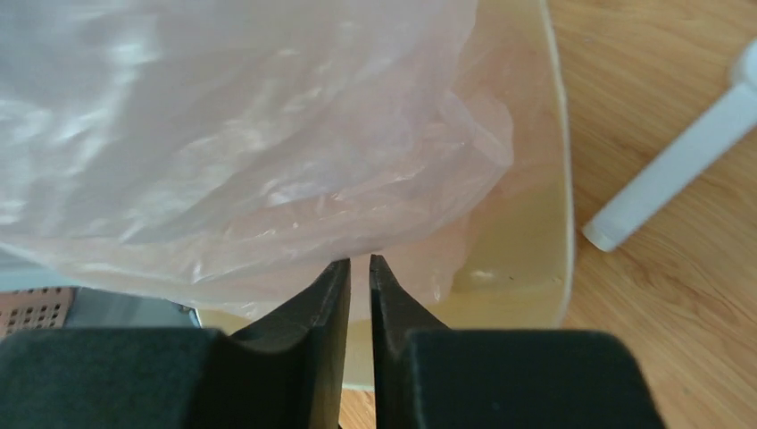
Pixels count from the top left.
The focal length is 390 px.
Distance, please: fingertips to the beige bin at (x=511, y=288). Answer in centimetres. 28.0 cm.
